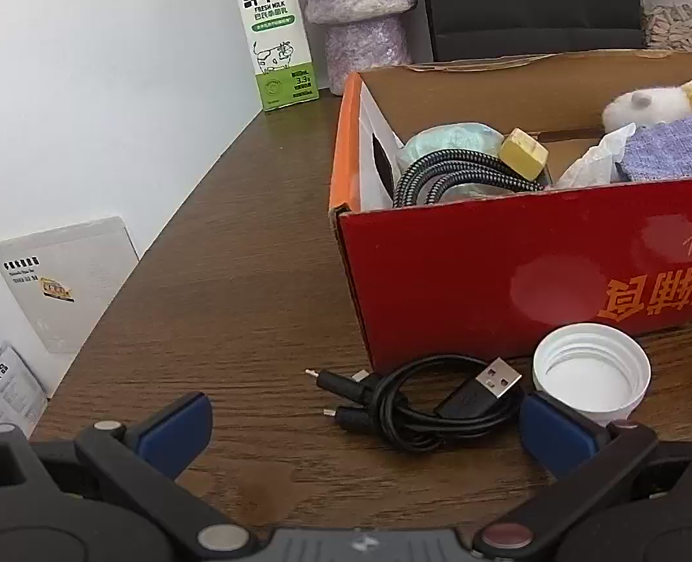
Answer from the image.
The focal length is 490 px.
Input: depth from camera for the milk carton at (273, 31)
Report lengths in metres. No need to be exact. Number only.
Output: 0.52
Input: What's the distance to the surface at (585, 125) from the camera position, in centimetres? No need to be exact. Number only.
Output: 34
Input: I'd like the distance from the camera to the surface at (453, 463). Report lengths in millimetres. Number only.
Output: 148
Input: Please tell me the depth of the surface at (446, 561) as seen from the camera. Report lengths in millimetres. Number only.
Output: 53
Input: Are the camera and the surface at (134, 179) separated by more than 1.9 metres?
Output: no
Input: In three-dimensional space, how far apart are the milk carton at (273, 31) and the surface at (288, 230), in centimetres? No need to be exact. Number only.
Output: 35
